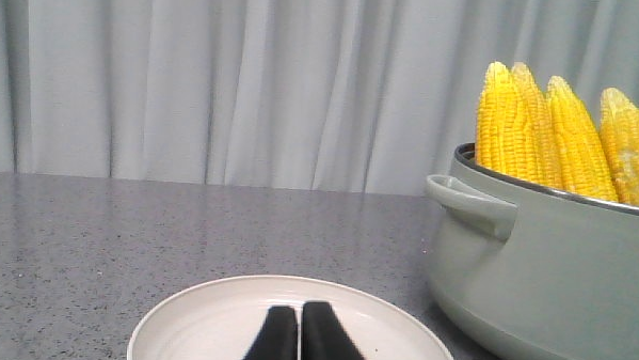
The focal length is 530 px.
Moving forward 3 inches along where it's aimed, does the hand stay short of the white plate seen at 189,343?
a: No
b: Yes
-> b
How far is the corn seen at 585,169 beyond where the jaws currently end, along the gripper axis?
a: 12.8 inches
b: 4.3 inches
c: 7.4 inches
-> a
Move the end effector until it points at the white plate seen at 189,343 — how far in each direction, sideways and vertical?
a: 2.6 inches to the right, 5.4 inches down
b: 2.6 inches to the left, 5.4 inches up
c: 2.6 inches to the right, 5.4 inches up
d: 2.6 inches to the left, 5.4 inches down
-> d
How far is the corn seen at 585,169 laterally from where the fingertips are?
a: 9.8 inches to the right
b: 9.8 inches to the left
-> a
